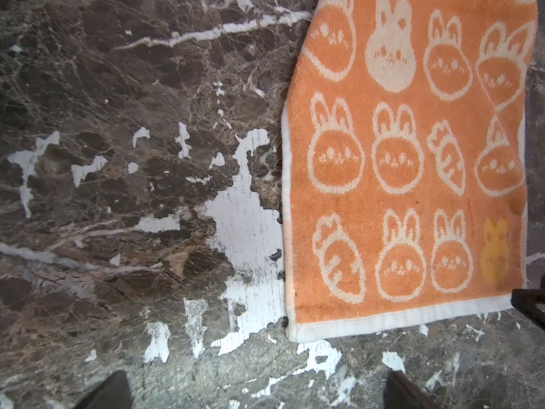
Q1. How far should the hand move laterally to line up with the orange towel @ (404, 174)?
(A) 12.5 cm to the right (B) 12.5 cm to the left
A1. A

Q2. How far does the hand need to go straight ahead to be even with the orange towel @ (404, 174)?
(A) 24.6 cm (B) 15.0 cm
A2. B

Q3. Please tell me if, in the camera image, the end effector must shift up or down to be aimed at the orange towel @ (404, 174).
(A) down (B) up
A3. B

